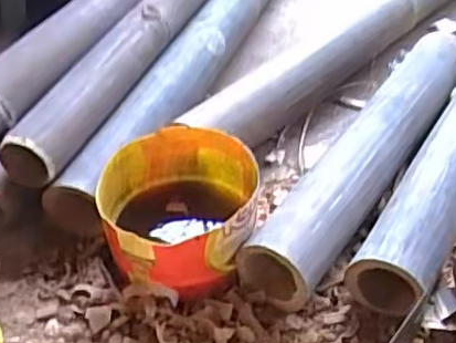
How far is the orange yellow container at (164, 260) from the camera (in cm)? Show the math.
Endpoints: (179, 124), (179, 296)
Real size ≈ 17.3 cm
Apparent size = 296 - 124 = 172 px
Focal length ≈ 670 px
Distance = focal length · real size / apparent size = 670 · 17.3 / 172 = 67.4 cm
